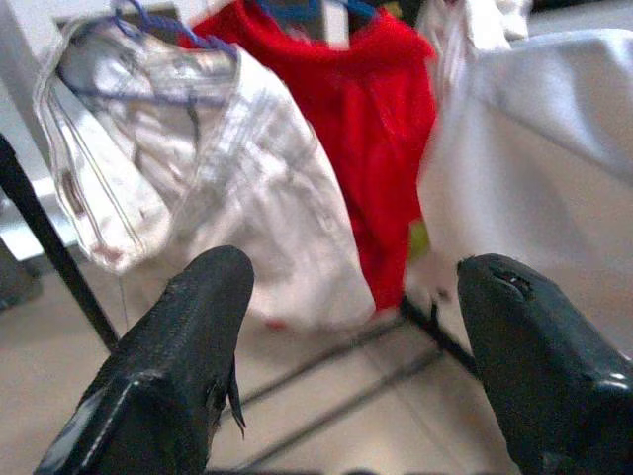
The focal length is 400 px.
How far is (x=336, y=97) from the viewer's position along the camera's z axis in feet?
1.655

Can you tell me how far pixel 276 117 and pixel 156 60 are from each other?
14.7 centimetres

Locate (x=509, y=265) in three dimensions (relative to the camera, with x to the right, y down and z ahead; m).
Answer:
(0.039, 0.006, 0.083)

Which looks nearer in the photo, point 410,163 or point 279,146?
point 279,146

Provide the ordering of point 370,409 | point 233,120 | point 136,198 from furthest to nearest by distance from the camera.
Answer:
point 370,409
point 136,198
point 233,120

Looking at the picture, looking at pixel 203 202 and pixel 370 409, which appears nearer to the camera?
pixel 203 202

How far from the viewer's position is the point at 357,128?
520 mm

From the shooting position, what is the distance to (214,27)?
0.487m

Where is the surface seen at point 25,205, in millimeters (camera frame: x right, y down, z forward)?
(-323, -36, 436)

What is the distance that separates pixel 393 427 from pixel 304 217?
24.96 inches

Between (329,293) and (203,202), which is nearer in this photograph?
(203,202)

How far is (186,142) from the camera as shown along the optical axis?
457 millimetres

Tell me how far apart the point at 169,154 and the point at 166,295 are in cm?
43.6

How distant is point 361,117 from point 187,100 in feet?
0.700

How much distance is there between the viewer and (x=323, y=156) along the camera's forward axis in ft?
1.443

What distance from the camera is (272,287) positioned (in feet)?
1.787

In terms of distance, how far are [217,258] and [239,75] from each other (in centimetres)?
32.4

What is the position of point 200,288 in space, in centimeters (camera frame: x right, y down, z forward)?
(-2.2, 0.9, 7.3)

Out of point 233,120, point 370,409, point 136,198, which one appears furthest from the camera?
point 370,409

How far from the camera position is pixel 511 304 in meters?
0.074

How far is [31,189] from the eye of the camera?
440mm

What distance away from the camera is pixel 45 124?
18.00 inches

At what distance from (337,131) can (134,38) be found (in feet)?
0.831
